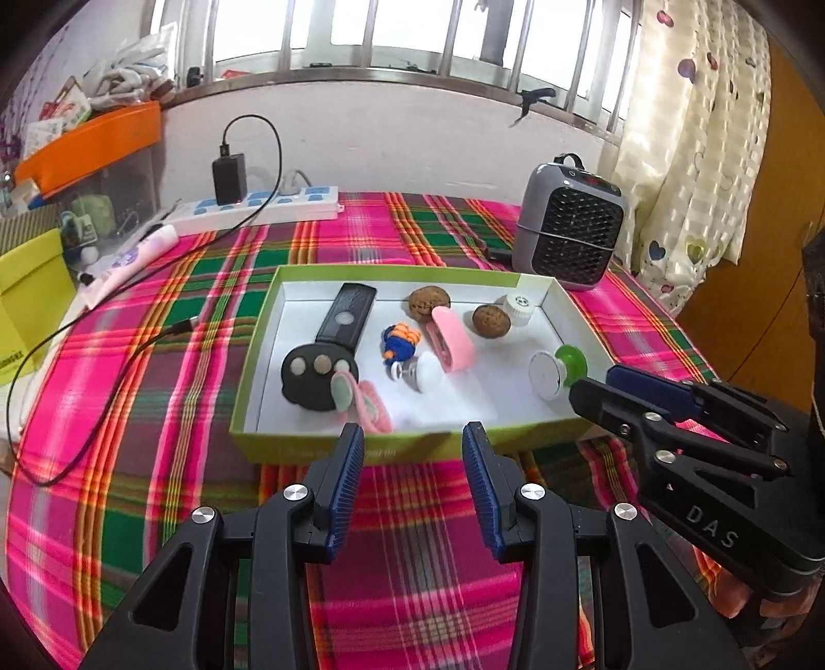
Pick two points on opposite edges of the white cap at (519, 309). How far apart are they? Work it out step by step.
Actual size ≈ 2.9 cm
Edges: (511, 293), (527, 323)
Apparent size = sqrt((527 - 511)^2 + (323 - 293)^2) = 34 px
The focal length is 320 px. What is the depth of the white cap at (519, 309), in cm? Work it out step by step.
Depth = focal length * actual size / apparent size = 320 * 2.9 / 34 = 27.3 cm
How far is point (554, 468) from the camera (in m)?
0.171
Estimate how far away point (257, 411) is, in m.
0.167
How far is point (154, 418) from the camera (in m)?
0.155
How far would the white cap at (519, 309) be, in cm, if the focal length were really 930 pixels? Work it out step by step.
Depth = focal length * actual size / apparent size = 930 * 2.9 / 34 = 79.3 cm
